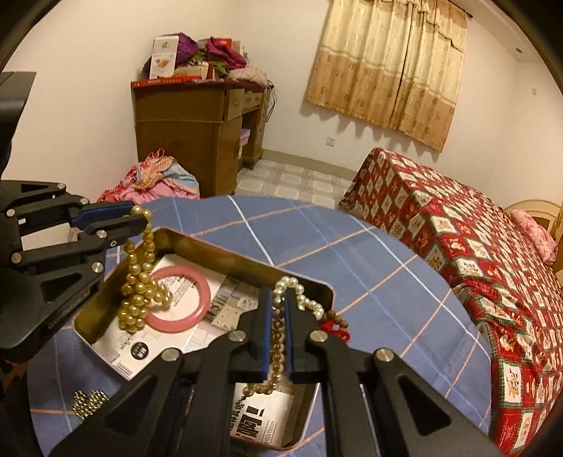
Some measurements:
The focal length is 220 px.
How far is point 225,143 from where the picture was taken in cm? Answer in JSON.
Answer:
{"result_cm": 109.6}
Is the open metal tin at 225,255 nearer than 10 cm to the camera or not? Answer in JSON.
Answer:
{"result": false}
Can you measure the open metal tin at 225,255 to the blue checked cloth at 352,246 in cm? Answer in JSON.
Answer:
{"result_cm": 19.5}
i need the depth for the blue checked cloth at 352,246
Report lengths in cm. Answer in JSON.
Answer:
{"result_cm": 31.5}
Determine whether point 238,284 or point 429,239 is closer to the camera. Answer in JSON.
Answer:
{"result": "point 238,284"}
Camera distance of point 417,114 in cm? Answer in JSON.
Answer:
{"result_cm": 148.9}
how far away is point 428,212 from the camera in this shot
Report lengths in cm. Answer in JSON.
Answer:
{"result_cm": 55.0}
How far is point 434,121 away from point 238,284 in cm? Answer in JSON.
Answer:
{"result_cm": 240.7}
